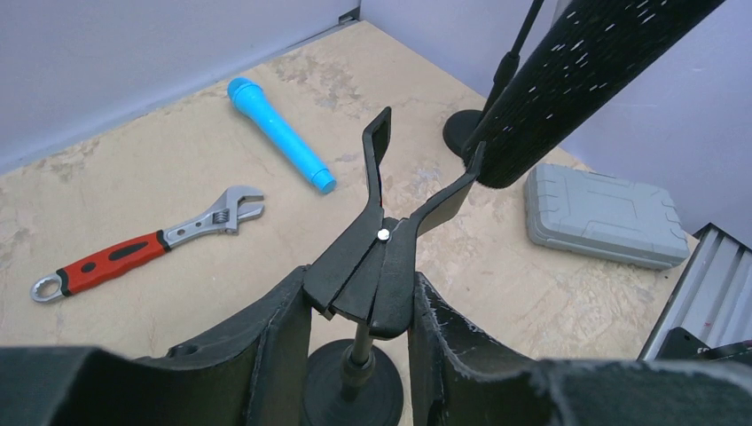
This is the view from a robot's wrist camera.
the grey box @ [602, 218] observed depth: 48.8 cm.
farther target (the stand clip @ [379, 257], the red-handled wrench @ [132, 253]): The red-handled wrench.
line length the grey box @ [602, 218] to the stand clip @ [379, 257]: 45.5 cm.
